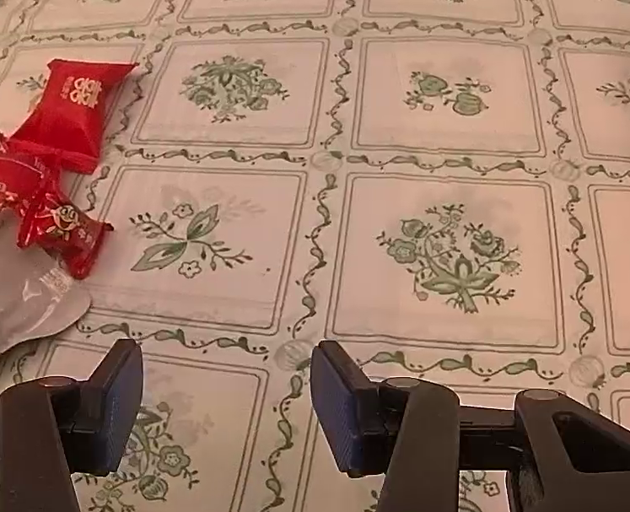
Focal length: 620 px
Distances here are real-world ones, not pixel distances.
Prompt: distance pixel column 171, row 238 and pixel column 416, row 404
Response: It comes to 0.174 metres.

Prompt: From the camera's point of view, which is nearer: pixel column 171, row 238 or pixel column 401, row 70?
Response: Going with pixel column 171, row 238.

Prompt: How far is pixel column 411, row 49 from where the picture was taken?
Response: Looks like 0.296 metres.

Prompt: Are the camera and pixel column 416, row 404 separated by more than 0.051 metres? (Y/N)
Response: Y

Prompt: Distance of pixel column 104, row 458 from camera < 0.046 metres? (Y/N)
Response: N

